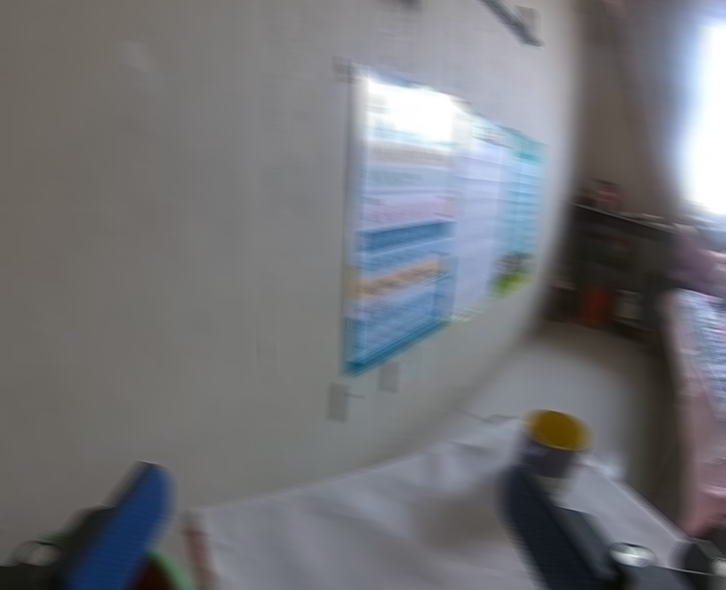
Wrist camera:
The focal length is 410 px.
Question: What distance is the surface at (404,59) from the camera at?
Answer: 27.9 inches

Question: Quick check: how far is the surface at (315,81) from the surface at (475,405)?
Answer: 48.4 inches

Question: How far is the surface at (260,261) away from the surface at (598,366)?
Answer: 72.4 inches

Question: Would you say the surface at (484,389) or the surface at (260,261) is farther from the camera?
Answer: the surface at (484,389)

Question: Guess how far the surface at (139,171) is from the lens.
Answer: 15.6 inches

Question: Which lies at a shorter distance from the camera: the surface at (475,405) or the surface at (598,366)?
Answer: the surface at (475,405)

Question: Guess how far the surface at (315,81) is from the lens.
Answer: 22.2 inches

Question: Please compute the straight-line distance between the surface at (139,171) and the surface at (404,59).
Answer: 21.7 inches

